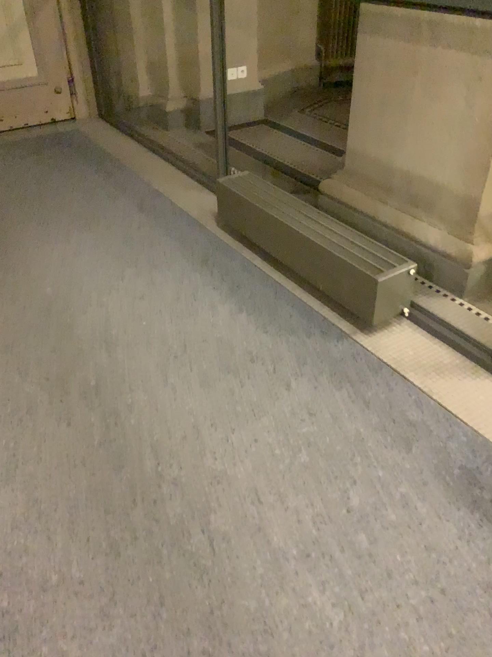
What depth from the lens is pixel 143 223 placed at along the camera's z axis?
3.03m

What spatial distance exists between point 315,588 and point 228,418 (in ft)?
2.04

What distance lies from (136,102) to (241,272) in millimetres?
2678

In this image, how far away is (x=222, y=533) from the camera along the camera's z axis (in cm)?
147

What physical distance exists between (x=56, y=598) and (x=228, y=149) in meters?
3.24

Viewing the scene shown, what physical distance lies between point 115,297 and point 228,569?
54.2 inches

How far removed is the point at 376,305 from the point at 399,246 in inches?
24.3

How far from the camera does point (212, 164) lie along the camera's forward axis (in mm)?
3189

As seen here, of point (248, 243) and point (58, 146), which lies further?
point (58, 146)

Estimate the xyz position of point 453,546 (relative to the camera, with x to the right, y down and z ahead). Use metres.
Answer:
(0.55, 0.59, 1.43)

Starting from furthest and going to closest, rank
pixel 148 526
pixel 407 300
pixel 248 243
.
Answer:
pixel 248 243 → pixel 407 300 → pixel 148 526

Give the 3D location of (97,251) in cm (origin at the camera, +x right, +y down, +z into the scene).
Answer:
(-75, -36, 277)

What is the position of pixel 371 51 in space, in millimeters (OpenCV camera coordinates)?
(585, -1246, 2510)

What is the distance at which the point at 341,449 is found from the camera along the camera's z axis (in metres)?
1.70

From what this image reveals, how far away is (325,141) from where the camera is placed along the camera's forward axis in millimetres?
4176

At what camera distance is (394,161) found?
2.59 m

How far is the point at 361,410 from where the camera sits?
1.84m

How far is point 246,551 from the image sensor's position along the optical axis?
1427 millimetres

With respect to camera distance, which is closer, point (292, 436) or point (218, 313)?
point (292, 436)

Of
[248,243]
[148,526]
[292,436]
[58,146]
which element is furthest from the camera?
[58,146]

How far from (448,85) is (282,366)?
4.39 feet

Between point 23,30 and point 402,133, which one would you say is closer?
point 402,133

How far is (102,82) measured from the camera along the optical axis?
4.57 metres
